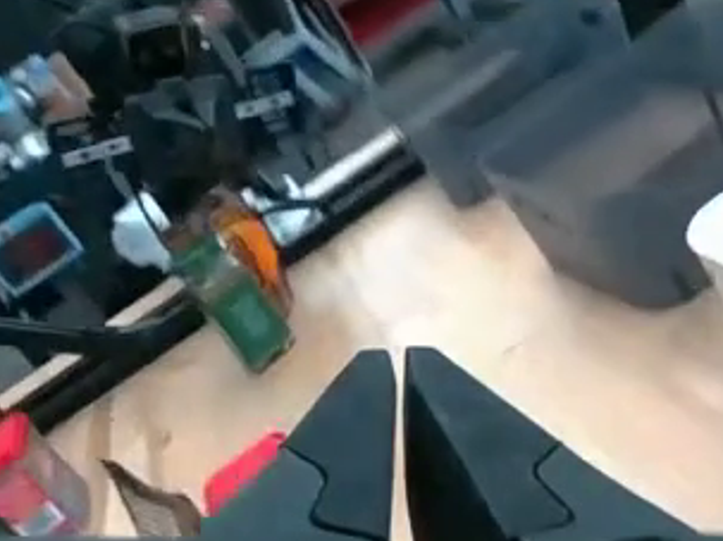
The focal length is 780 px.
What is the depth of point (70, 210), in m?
2.804
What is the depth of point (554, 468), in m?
0.069
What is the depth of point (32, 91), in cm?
276.0
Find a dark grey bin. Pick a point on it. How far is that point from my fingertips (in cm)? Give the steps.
Where the fingertips would meet: pixel (394, 376), depth ≈ 10.9 cm
Dark grey bin: pixel (561, 29), depth ≈ 69.4 cm
Forward = object depth − fingertip depth = 69.4 − 10.9 = 58.5 cm
Right of the fingertips ≈ 20.8 cm
Down from the fingertips ≈ -21.2 cm
Distance = √(forward² + right² + down²) = √(58.5² + 20.8² + (-21.2)²) = 65.6 cm
